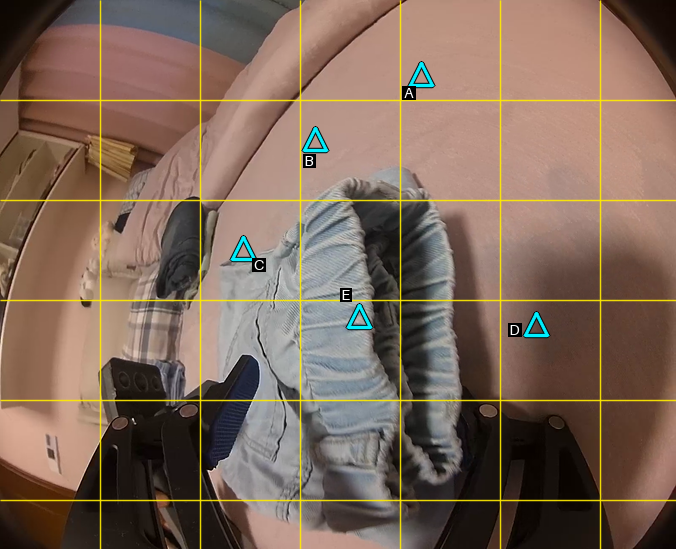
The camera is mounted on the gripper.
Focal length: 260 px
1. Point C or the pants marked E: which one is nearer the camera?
pants marked E
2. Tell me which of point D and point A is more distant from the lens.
point A
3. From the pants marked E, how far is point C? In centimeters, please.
29.9
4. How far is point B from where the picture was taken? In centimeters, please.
25.8
